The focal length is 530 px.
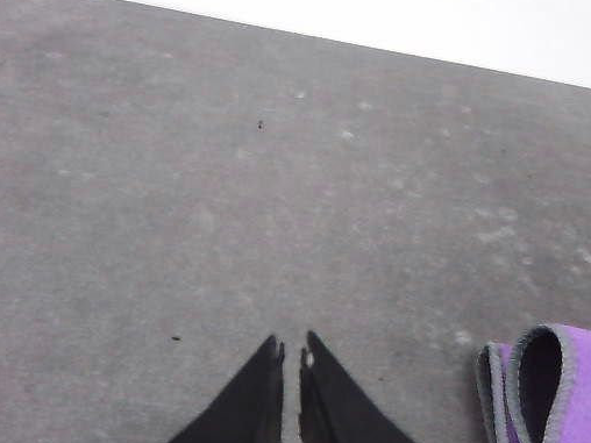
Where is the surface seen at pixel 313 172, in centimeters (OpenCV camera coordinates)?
(1.4, -3.8, 41.3)

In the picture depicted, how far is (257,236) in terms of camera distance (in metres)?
0.336

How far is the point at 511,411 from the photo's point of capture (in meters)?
0.232

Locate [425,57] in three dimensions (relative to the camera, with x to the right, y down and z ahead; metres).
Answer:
(0.175, -0.221, 0.717)

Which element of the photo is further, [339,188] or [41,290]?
[339,188]

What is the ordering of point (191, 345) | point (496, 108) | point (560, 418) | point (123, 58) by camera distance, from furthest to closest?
point (496, 108) → point (123, 58) → point (191, 345) → point (560, 418)

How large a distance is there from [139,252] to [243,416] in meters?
0.233

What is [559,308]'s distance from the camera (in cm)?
32.6

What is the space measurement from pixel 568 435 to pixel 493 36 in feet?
1.954

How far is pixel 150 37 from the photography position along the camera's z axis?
60.5 cm

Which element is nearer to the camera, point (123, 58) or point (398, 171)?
point (398, 171)

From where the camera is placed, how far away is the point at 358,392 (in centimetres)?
9.5

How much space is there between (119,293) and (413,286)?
0.170 metres

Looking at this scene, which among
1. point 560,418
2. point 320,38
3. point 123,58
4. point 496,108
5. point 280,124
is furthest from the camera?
point 320,38

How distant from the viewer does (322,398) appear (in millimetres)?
94

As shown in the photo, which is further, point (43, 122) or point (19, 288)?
point (43, 122)

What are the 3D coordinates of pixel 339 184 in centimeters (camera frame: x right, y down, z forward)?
(3.4, -2.9, 40.6)

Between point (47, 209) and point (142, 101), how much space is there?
17.5cm

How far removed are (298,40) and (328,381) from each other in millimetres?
645

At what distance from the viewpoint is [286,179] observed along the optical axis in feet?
1.306

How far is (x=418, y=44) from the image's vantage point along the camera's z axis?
27.88 inches

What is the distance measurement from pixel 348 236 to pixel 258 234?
0.198ft

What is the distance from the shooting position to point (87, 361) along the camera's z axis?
240 millimetres
